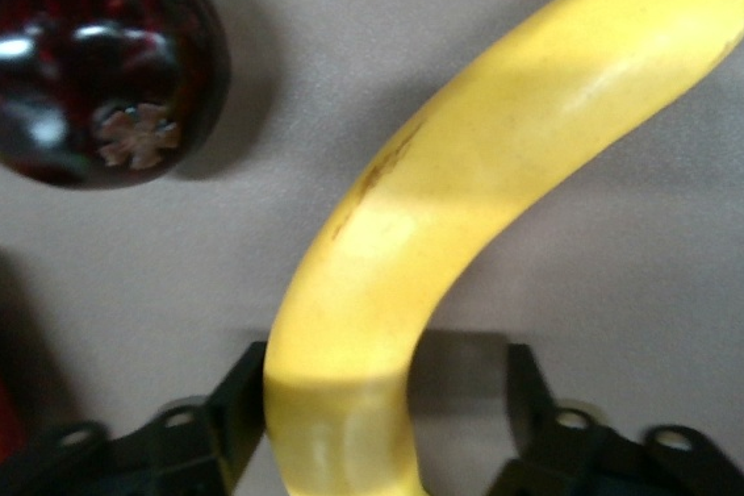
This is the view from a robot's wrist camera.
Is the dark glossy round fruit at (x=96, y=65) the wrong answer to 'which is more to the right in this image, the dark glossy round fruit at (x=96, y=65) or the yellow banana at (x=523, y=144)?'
Yes
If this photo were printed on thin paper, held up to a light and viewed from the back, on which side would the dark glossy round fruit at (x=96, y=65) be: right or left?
Right
